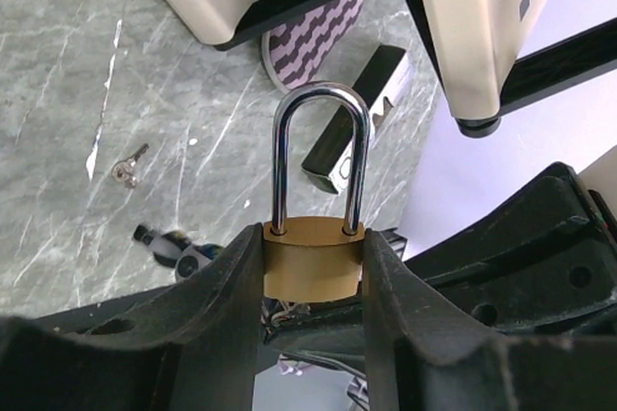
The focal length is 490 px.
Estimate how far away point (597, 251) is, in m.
0.156
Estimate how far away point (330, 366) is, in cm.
19.5
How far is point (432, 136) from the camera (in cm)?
87.7
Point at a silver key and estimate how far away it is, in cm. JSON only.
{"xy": [123, 175], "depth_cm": 35.8}
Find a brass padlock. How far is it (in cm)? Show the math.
Location: (311, 251)
Edge pixels: (310, 301), (322, 83)
Size in the image = √((322 - 310)² + (301 - 83)²) = 218 px
Physical size ≈ 6.5 cm
Distance from the camera = focal length · physical size / size in the image = 490 · 6.5 / 218 = 14.6 cm
